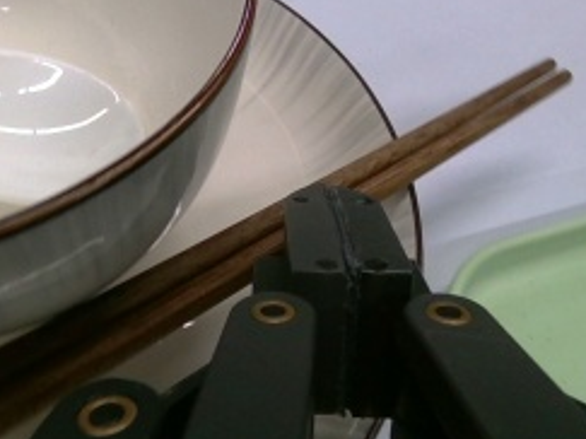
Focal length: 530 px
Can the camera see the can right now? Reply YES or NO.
NO.
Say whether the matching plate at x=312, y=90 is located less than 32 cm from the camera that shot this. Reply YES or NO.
YES.
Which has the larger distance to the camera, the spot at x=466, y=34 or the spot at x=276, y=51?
The spot at x=466, y=34, by depth.
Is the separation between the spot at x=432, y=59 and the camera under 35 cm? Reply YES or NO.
YES.
